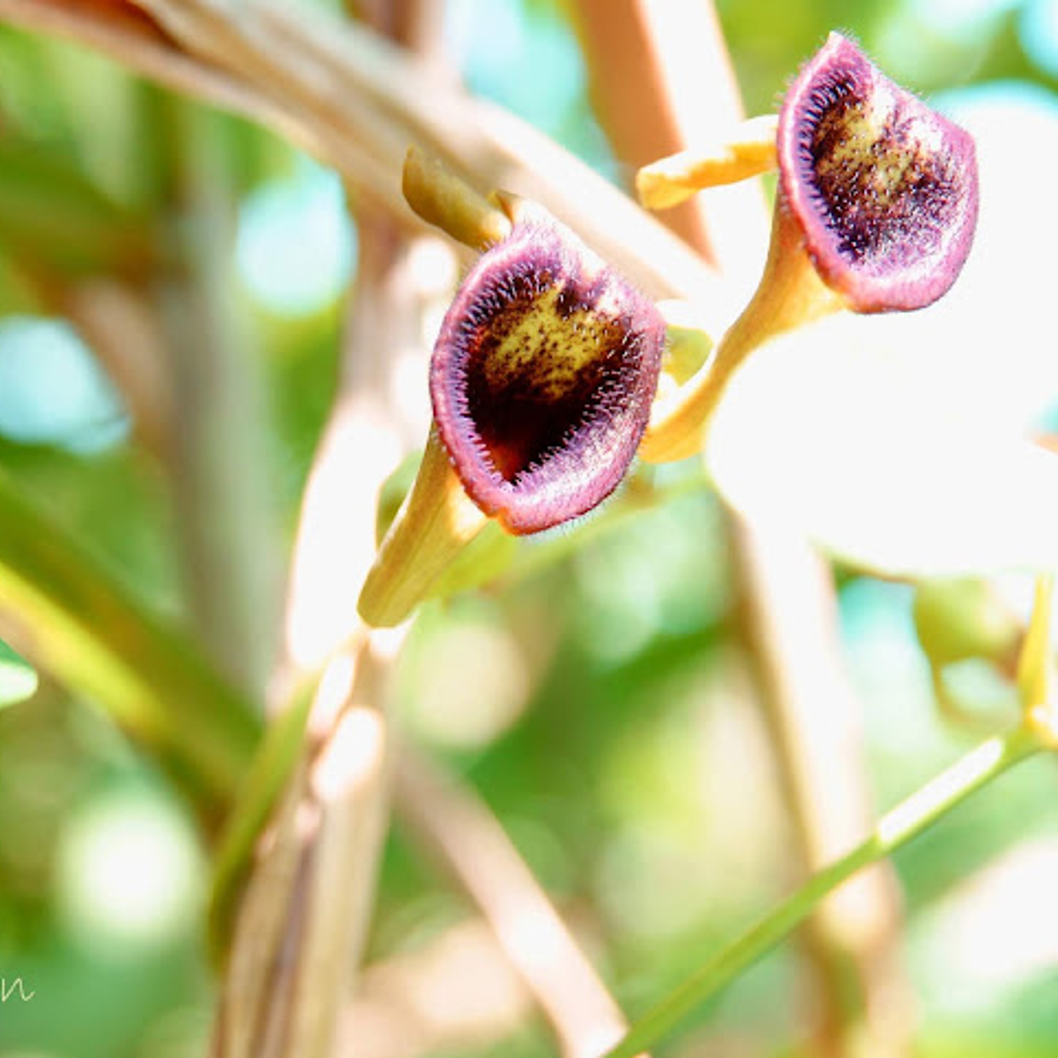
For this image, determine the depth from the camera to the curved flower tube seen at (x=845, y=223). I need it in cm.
Roughly 11.6 centimetres.

